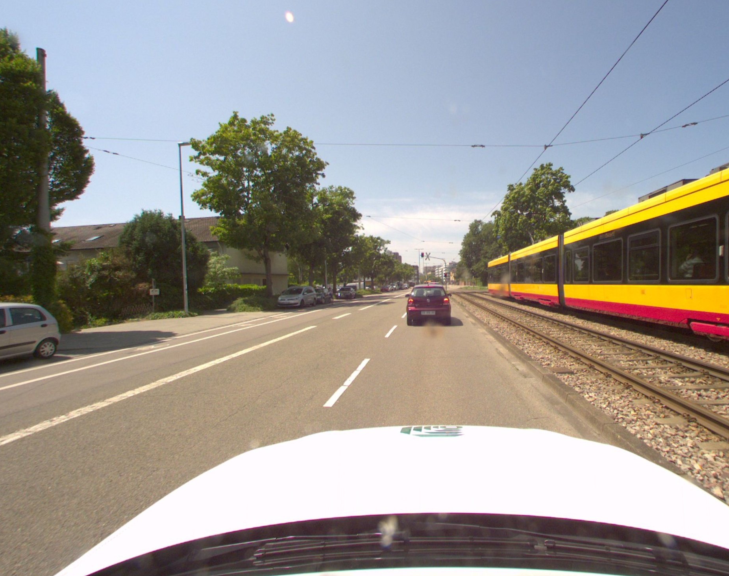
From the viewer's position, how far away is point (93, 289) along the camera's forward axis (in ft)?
86.2

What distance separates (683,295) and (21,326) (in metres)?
15.7

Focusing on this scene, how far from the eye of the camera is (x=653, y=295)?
26.8 ft

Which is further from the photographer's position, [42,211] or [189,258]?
[189,258]

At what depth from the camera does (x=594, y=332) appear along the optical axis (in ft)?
30.9

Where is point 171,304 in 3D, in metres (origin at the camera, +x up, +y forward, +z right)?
(-1.02, 26.19, -11.69)

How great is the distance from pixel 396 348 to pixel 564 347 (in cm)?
379

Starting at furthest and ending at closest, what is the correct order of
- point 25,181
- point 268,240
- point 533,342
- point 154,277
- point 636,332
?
point 268,240
point 154,277
point 25,181
point 636,332
point 533,342

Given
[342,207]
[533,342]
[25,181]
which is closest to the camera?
[533,342]

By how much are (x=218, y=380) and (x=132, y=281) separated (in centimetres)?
2268

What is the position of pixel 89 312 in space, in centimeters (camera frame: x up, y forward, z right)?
(-148, 2701, -1677)

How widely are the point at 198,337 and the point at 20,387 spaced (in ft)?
22.3

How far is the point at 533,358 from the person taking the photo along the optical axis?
21.1 ft

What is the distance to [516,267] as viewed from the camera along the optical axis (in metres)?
24.5

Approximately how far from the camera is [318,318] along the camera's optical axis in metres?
18.5

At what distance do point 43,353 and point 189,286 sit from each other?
16.3 meters

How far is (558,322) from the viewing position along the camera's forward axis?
1229cm

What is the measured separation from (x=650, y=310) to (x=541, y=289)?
959cm

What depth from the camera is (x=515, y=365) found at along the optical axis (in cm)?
665

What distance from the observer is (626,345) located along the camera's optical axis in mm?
7632

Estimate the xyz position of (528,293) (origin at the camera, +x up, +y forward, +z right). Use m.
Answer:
(-0.29, 20.41, 9.33)

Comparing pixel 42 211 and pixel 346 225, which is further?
pixel 346 225

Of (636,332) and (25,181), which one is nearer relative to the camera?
(636,332)
